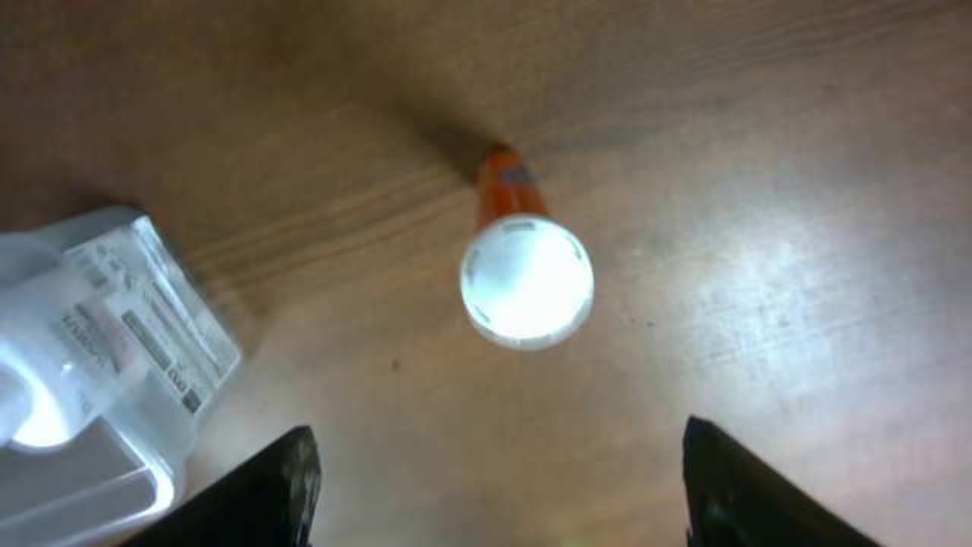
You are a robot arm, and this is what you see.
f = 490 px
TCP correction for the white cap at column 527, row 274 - right by 0.01 m, up by 0.02 m
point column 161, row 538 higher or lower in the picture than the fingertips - lower
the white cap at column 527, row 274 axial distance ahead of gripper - 0.04 m
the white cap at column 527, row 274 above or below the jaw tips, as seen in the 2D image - above
